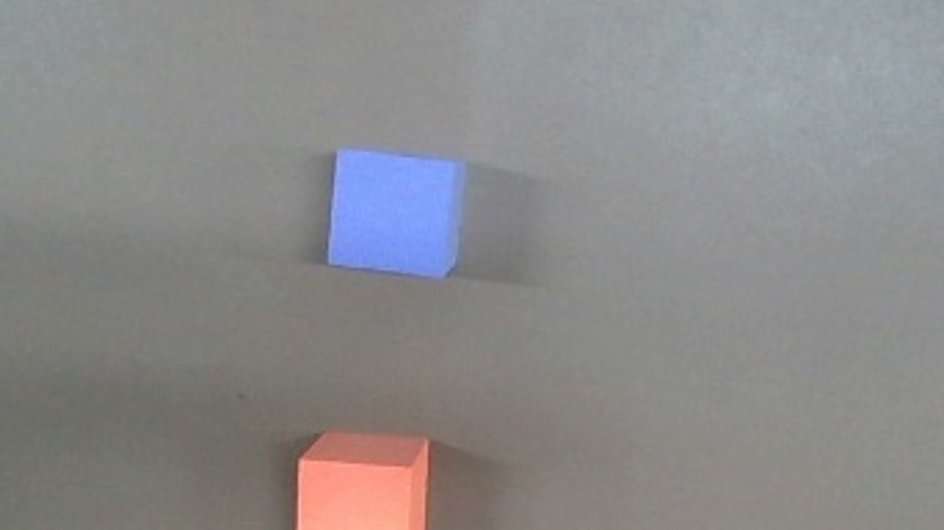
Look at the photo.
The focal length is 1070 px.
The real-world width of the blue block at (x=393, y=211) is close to 6.6 centimeters.
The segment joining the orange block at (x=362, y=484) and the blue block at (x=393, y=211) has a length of 14.8 centimeters.
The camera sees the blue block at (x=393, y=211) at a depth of 54.1 centimeters.
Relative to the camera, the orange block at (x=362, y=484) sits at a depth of 57.4 centimeters.
